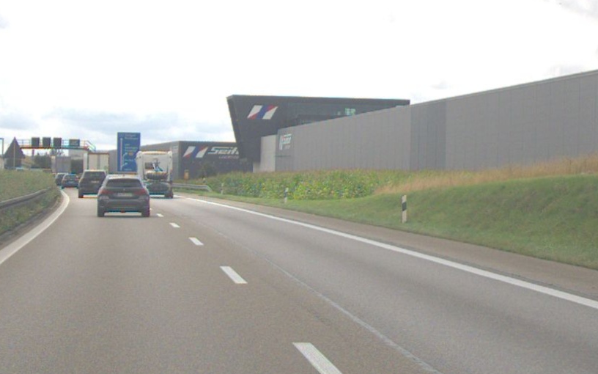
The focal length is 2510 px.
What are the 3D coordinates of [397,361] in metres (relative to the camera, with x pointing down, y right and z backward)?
(1.38, 0.78, -19.92)

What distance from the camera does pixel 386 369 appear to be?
19.3 meters

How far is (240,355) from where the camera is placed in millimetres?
20665

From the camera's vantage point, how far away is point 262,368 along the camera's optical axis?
63.4 feet

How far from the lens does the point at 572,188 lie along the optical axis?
222ft

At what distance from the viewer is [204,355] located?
20.7m

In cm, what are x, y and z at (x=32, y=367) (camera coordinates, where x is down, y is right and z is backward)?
(137, -204, -1921)

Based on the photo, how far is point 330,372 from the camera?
62.2ft

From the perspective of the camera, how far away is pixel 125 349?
69.6ft

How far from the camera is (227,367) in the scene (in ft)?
63.3

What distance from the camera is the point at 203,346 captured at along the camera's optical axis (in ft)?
71.2

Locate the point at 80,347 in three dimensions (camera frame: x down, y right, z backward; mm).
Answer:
(1363, -1865, -21452)
